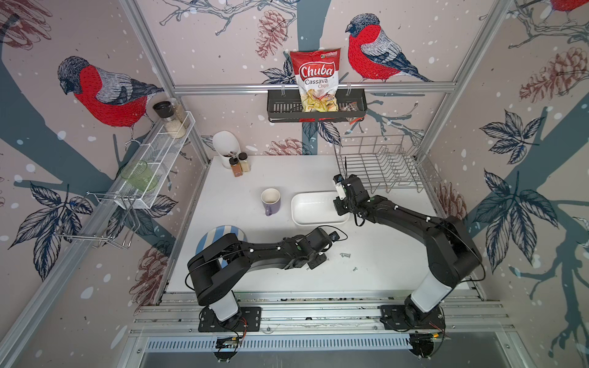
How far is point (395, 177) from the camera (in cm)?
108.7
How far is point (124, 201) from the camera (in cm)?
62.6
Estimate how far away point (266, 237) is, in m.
0.945
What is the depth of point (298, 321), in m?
0.753
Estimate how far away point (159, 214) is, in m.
0.897
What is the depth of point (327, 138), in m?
1.212
